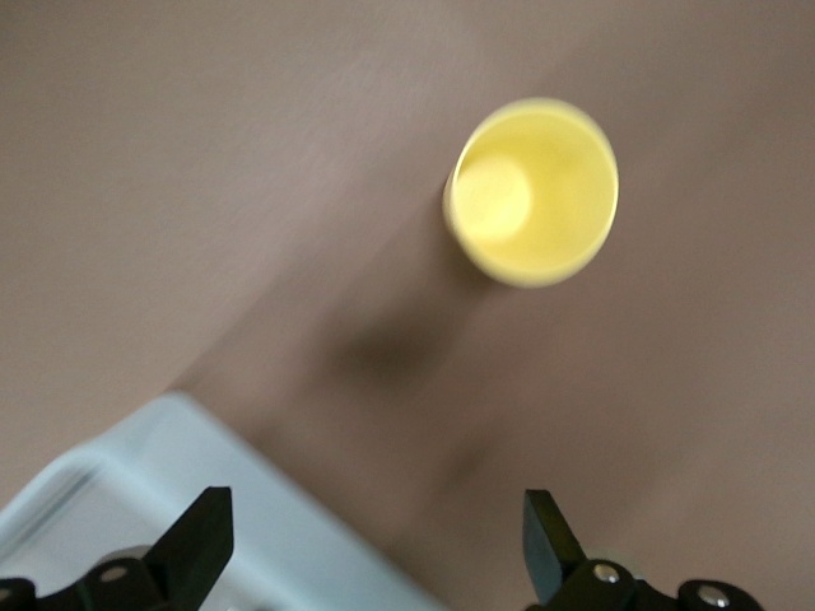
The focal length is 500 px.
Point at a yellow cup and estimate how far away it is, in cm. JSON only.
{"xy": [530, 191], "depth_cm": 29.0}
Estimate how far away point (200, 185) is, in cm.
27.4
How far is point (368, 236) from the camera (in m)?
0.29
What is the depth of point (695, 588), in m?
0.10
